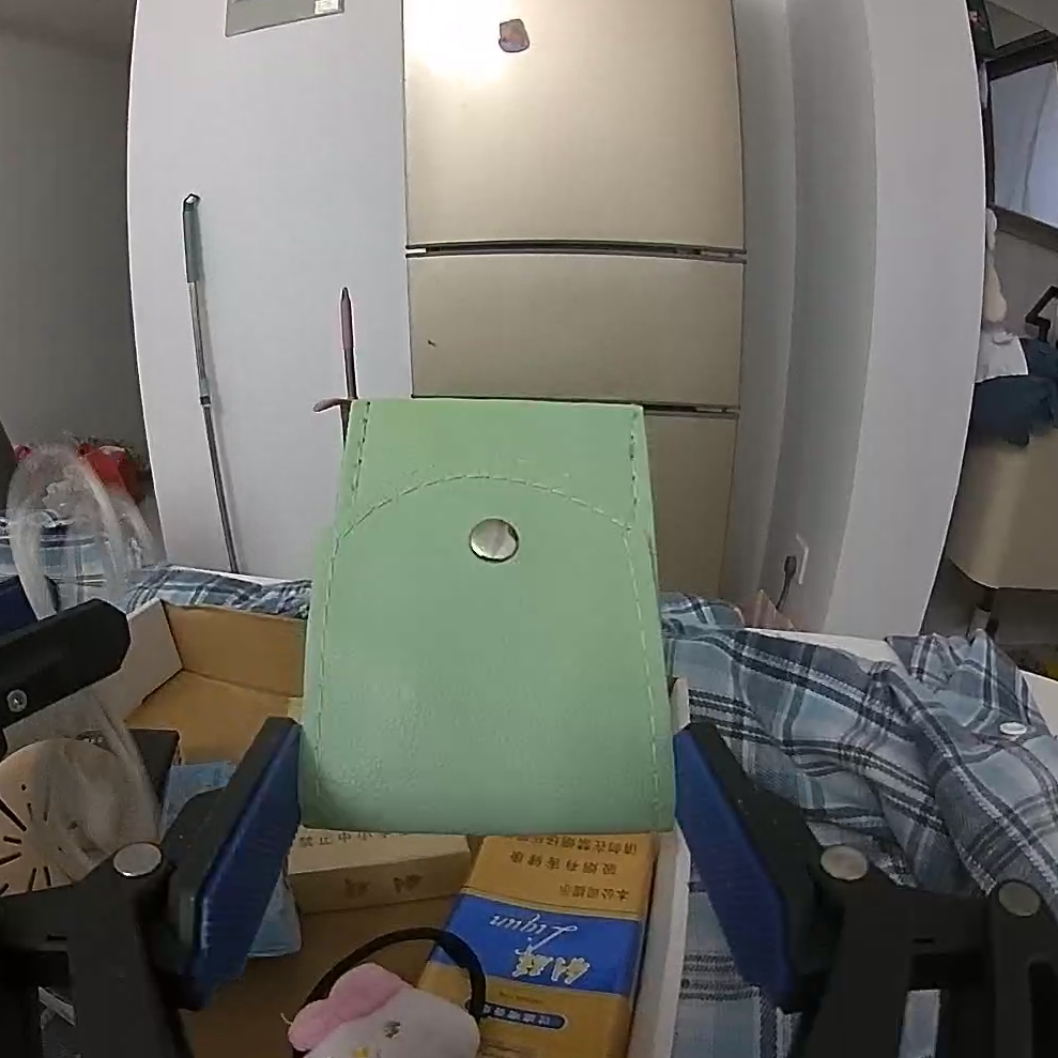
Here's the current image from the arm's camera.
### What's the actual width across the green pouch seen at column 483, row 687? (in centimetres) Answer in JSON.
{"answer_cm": 6.8}

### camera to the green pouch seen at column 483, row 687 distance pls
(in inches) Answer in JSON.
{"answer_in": 4.7}

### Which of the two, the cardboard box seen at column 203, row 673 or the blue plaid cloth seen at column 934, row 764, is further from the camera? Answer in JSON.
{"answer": "cardboard box"}

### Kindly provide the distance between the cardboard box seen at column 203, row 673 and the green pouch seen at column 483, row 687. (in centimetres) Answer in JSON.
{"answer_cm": 22.4}

